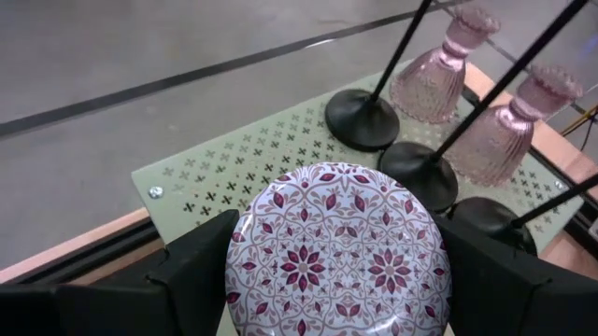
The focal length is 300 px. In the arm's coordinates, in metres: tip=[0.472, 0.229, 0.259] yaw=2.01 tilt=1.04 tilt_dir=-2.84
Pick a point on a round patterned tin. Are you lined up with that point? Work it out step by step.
Round patterned tin: at (338, 251)
Where the gripper would land if it went straight down: (329, 223)
Gap right in the image ≈ -0.005 m (as if seen from straight overhead; perspective puts the point's pixel right of the landing spot)
Gap up in the image ≈ -0.020 m
Image right, in the arm's axes = (cos(yaw), sin(yaw)) = (cos(2.01), sin(2.01)) = (-0.425, 0.905)
Image up, in the arm's axes = (-sin(yaw), cos(yaw)) = (-0.905, -0.425)
Move = gap right * image right + gap up * image up = -0.005 * (-0.425, 0.905) + (-0.020) * (-0.905, -0.425) = (0.020, 0.004) m
Target = tip + move = (0.472, 0.229) + (0.020, 0.004) = (0.492, 0.233) m
Distance to move = sqrt(0.020^2 + 0.004^2) = 0.02040 m
Lined up (within 0.02 m)? 0.02040 >= 0.02, so no
